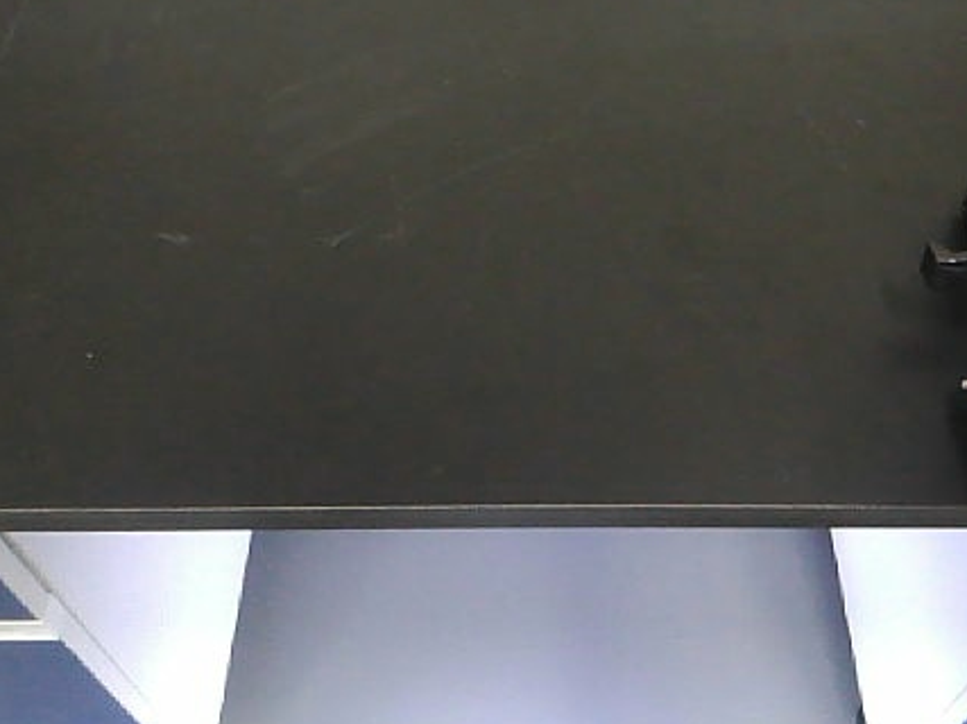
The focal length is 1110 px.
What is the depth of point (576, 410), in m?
0.591
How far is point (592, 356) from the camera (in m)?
0.614
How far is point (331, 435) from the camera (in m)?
0.582
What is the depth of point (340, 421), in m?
0.588
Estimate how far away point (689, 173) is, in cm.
69.8
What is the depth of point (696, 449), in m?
0.574
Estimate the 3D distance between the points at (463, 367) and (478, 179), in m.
0.141
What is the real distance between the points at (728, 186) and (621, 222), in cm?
7.3
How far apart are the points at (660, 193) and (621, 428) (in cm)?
16.6
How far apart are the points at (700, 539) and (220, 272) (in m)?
0.873
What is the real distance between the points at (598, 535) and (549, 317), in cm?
79.0
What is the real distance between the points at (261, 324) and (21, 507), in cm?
14.9
